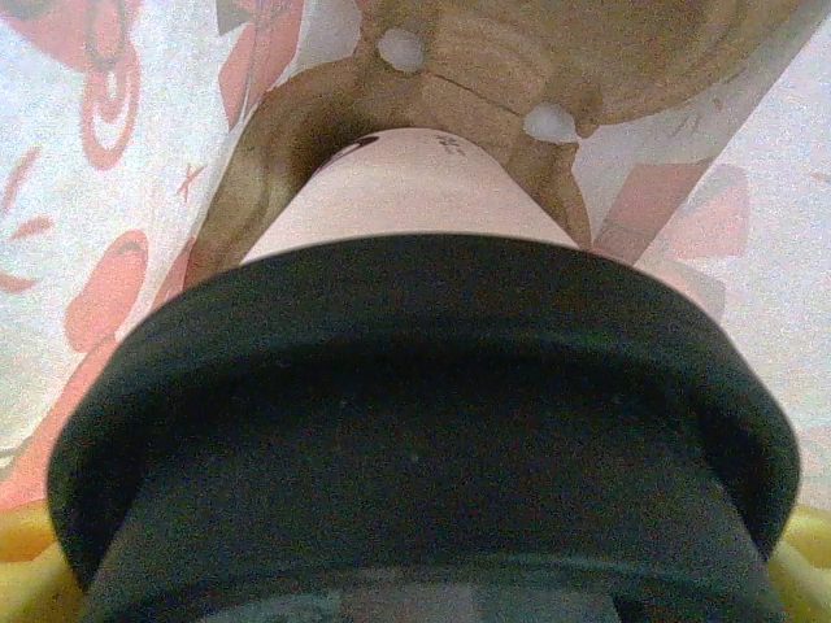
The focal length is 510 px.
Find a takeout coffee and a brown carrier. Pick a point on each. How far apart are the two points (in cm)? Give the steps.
Takeout coffee: at (416, 428), depth ≈ 5.4 cm
Brown carrier: at (500, 65), depth ≈ 15.4 cm
Difference in the image plane ≈ 9.1 cm
Depth difference = 15.4 - 5.4 = 10.0 cm
Distance = √(difference in the image plane² + depth difference²) = √(9.1² + 10.0²) = 13.5 cm
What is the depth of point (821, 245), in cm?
17.9
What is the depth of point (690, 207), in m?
0.174
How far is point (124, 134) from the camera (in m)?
0.177
